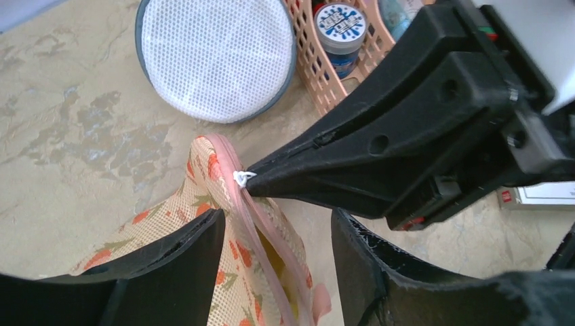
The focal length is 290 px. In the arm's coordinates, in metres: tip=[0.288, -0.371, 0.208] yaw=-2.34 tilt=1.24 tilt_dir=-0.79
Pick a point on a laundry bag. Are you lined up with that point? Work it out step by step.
Laundry bag: pixel (256, 250)
Spot straight below the gripper: (276, 218)
Gap right in the picture: about -0.010 m
Gap up in the picture: about -0.017 m
Picture right, in the arm's axes = (cos(yaw), sin(yaw)) = (cos(-2.34), sin(-2.34)) = (-0.696, -0.718)
Picture up, in the arm's axes = (-sin(yaw), cos(yaw)) = (0.718, -0.696)
Move = gap right * picture right + gap up * picture up = -0.010 * (-0.696, -0.718) + (-0.017) * (0.718, -0.696) = (-0.005, 0.019) m
Goal = tip + move = (0.288, -0.371) + (-0.005, 0.019) = (0.283, -0.352) m
Length of the move = sqrt((-0.005)^2 + 0.019^2) = 0.01965 m
Lined up (within 0.02 m)? 0.01965 < 0.02, so yes
